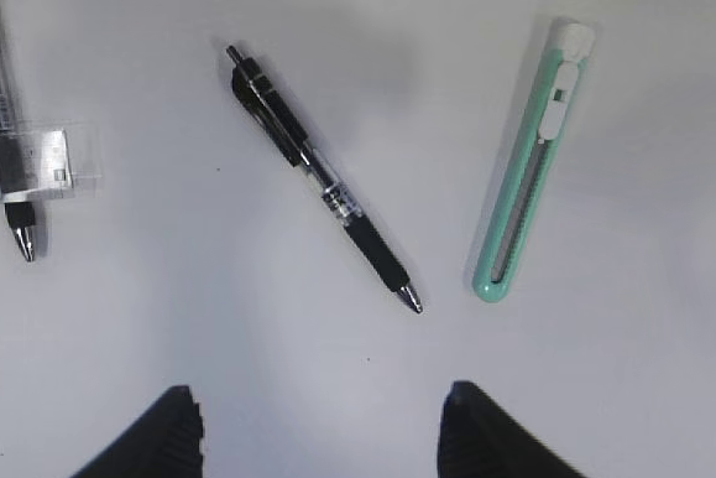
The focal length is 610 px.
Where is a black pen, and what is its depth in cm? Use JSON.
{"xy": [252, 89], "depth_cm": 26.5}
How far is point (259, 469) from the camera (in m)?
0.304
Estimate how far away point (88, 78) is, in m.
0.271
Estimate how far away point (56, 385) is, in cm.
29.4
